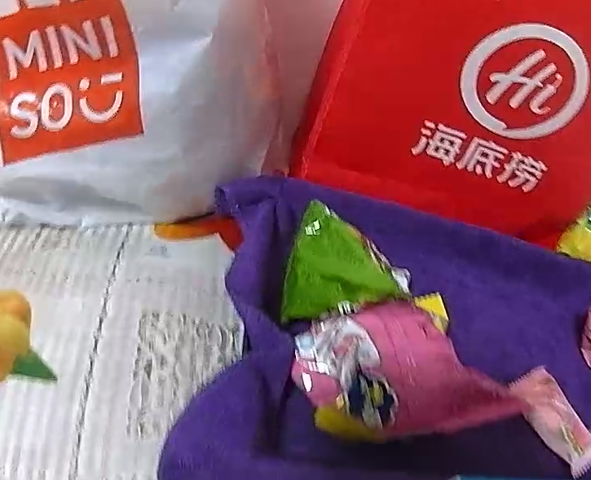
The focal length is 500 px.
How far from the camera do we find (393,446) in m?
0.23

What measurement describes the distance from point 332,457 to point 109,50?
235mm

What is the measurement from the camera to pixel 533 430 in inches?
10.24

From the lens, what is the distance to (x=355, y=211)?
13.51 inches

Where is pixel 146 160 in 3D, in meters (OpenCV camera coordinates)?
(-0.086, -0.048, 0.278)

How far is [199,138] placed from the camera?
0.28 meters

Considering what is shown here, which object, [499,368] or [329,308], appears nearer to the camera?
[329,308]

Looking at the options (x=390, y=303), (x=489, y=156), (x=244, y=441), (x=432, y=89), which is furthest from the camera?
(x=489, y=156)

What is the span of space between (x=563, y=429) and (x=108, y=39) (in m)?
0.33

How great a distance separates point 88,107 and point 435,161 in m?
0.22

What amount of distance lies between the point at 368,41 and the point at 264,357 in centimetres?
18.5

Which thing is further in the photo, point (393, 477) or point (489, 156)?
point (489, 156)

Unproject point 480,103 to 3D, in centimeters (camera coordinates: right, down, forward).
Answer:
(11.1, -9.1, 29.8)

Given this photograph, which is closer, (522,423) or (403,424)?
(403,424)

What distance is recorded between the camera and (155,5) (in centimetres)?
21.6

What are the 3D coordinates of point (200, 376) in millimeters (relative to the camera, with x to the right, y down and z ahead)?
(-50, 67, 249)

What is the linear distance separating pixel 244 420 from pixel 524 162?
0.25 meters

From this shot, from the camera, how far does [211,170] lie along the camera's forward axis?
12.12 inches

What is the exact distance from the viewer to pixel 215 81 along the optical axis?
10.28 inches

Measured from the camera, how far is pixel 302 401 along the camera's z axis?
0.806 feet

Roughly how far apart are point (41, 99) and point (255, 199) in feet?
0.48

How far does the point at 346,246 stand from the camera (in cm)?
25.3

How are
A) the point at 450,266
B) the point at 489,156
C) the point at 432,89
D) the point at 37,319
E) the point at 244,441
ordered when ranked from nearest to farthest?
the point at 244,441 → the point at 37,319 → the point at 432,89 → the point at 489,156 → the point at 450,266
